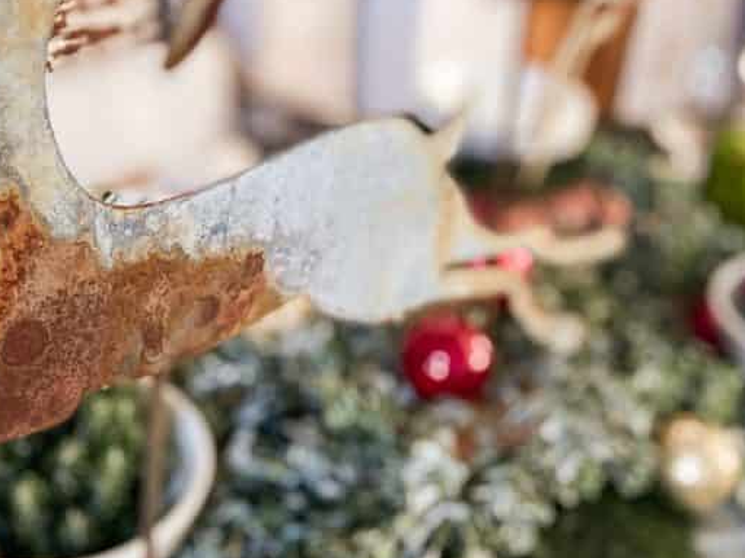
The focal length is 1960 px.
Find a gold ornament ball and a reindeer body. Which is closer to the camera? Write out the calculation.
Gold ornament ball: at (701, 462), depth: about 71.1 cm
Reindeer body: at (85, 255), depth: about 52.3 cm
Comparison: 52.3 < 71.1
Answer: reindeer body
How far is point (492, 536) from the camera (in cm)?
68.1
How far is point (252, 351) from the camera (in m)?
0.770
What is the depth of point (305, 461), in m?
0.703
